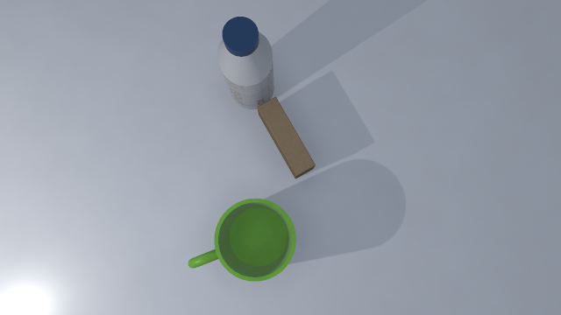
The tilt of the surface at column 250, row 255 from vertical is 90 deg.
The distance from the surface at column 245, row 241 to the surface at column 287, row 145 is 11.6 cm.
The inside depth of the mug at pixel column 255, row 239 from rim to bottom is 6.3 cm.
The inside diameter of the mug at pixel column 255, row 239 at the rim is 7.2 cm.
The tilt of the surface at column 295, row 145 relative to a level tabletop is 0 deg.
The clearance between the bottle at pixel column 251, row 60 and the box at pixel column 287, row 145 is 0.6 cm.
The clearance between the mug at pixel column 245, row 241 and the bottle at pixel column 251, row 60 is 10.6 cm.
